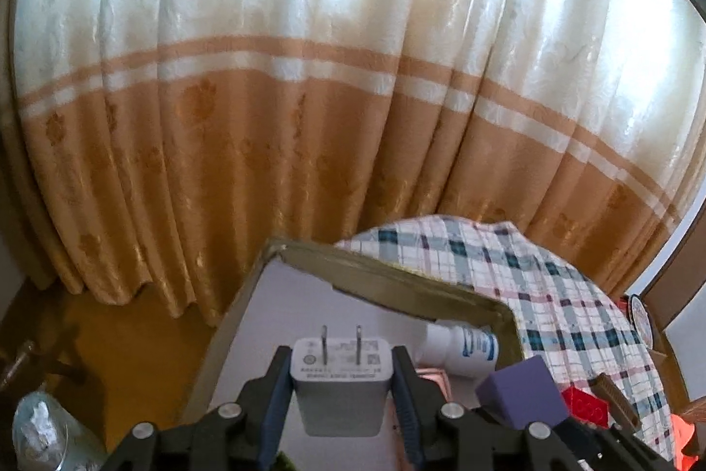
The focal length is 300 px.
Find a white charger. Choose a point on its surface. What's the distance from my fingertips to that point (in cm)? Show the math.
Where the fingertips would meet: at (340, 357), depth ≈ 13.1 cm
White charger: at (343, 378), depth ≈ 10.0 cm
Ahead = object depth - fingertip depth = 10.0 - 13.1 = -3.1 cm
Right of the fingertips ≈ 0.1 cm
Down from the fingertips ≈ 0.0 cm
Distance = sqrt(ahead^2 + right^2 + down^2) = sqrt((-3.1)^2 + 0.1^2 + 0.0^2) = 3.1 cm
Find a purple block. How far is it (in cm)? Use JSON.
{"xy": [520, 393], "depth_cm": 11.2}
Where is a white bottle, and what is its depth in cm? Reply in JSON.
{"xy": [461, 350], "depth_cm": 18.7}
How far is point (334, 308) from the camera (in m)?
0.219
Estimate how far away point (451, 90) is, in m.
0.364
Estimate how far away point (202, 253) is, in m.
0.620
